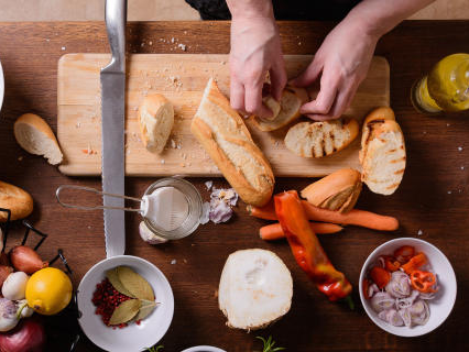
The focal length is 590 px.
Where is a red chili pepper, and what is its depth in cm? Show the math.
Location: (308, 248)
Edges: (277, 195), (339, 298)
Apparent size = √((339 − 277)² + (298 − 195)²) = 120 px
Physical size ≈ 16.0 cm
Depth = focal length × physical size ÷ apparent size = 590 × 16.0 ÷ 120 = 78.7 cm
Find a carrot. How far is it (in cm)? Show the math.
Location: (334, 217)
Edges: (249, 208), (397, 222)
Apparent size = √((397 − 249)² + (222 − 208)²) = 149 px
Physical size ≈ 20.3 cm
Depth = focal length × physical size ÷ apparent size = 590 × 20.3 ÷ 149 = 80.4 cm
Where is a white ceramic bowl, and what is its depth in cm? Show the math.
Location: (435, 304)
Edges: (395, 239), (435, 328)
Apparent size = √((435 − 395)² + (328 − 239)²) = 98 px
Physical size ≈ 12.8 cm
Depth = focal length × physical size ÷ apparent size = 590 × 12.8 ÷ 98 = 77.1 cm
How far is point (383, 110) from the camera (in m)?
0.79
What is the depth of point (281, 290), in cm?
77.5
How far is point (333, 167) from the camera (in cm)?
80.8
